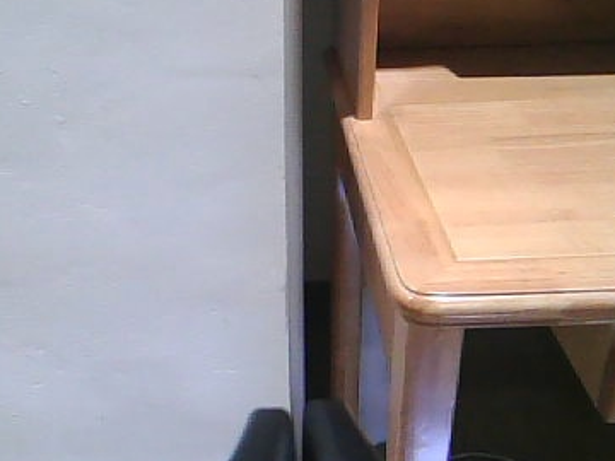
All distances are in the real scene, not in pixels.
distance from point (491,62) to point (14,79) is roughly 48.4 centimeters
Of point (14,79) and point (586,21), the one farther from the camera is point (586,21).
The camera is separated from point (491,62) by 91.0 centimeters.
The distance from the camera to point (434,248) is 56.6 centimeters.
